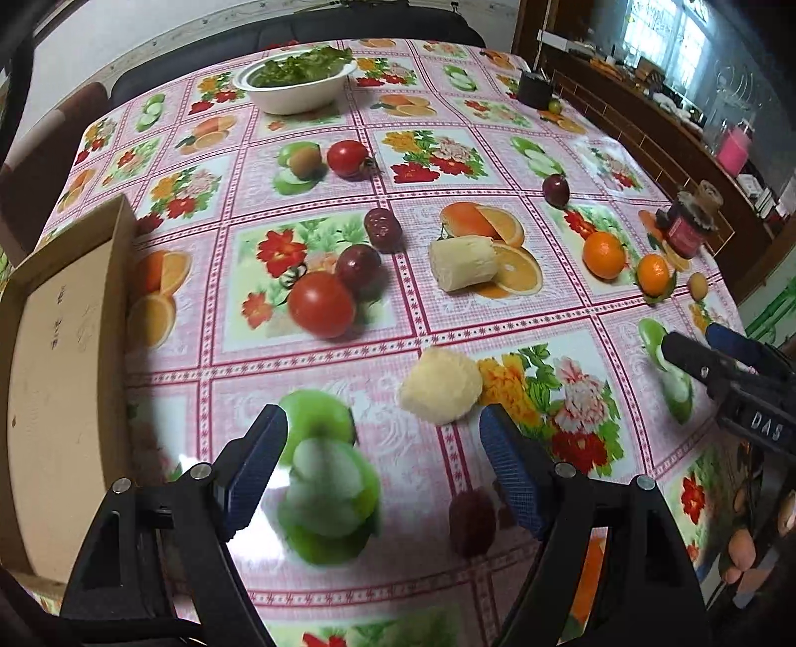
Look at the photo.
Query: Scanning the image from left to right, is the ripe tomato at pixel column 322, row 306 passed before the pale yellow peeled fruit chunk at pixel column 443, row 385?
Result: yes
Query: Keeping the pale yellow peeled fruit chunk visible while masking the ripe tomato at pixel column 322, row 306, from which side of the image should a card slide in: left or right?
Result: left
